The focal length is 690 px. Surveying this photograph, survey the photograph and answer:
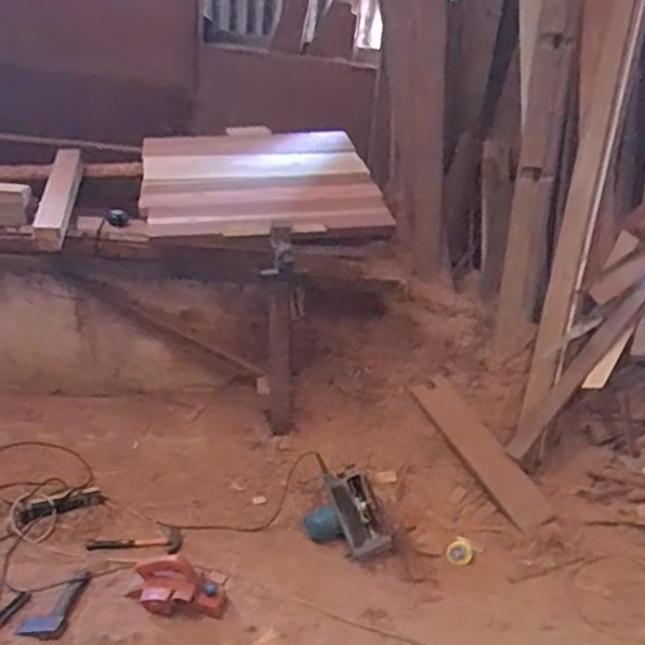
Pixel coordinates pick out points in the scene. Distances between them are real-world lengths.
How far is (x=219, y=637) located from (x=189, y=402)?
3.423 ft

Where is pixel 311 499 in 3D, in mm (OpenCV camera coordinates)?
(-39, 571, 2150)

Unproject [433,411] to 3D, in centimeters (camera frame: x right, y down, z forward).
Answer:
(40.7, 34.1, 255.6)

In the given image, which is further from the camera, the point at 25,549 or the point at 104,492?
the point at 104,492

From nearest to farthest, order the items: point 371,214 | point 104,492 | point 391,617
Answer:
point 391,617 < point 104,492 < point 371,214

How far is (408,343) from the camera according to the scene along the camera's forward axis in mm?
2658

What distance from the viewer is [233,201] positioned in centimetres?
240.7

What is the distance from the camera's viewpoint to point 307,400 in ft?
8.264

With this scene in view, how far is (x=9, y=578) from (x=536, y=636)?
148.5 cm

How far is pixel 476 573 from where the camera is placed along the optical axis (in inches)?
80.65

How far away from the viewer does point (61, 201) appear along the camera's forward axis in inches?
97.06

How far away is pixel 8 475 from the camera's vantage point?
2.302m

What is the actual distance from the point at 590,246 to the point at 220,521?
5.243 ft

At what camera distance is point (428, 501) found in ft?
7.705

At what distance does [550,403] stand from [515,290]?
444mm

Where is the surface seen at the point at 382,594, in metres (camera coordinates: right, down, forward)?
(0.175, 0.799, 1.928)

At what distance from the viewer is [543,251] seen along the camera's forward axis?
8.710ft

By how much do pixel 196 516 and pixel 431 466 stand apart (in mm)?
860

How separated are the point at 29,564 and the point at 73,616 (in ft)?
0.694

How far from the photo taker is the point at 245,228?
217.6cm

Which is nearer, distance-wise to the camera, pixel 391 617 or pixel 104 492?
pixel 391 617

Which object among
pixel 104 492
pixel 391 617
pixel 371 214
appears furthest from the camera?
pixel 371 214

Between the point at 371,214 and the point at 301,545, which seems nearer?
the point at 301,545
